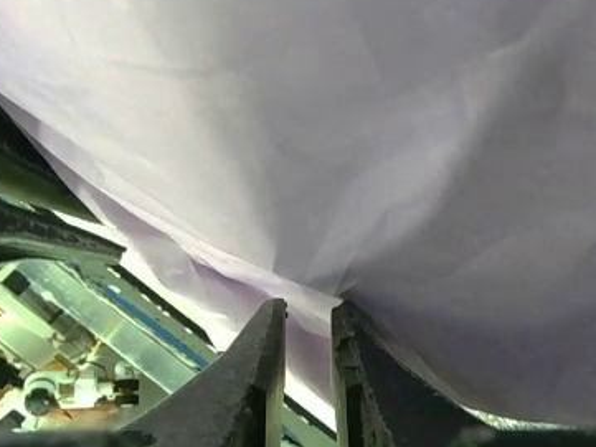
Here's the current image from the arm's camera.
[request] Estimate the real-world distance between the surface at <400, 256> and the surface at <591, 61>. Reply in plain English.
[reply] The straight-line distance between the surface at <400, 256> and the surface at <591, 61> is 5.5 cm.
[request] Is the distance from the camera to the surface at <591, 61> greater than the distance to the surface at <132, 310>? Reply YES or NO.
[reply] NO
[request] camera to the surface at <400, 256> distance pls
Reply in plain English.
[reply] Along the camera's viewing axis, the surface at <400, 256> is 12.1 cm out.
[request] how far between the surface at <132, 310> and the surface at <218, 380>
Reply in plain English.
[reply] In the real scene, the surface at <132, 310> and the surface at <218, 380> are separated by 32.2 cm, point to point.
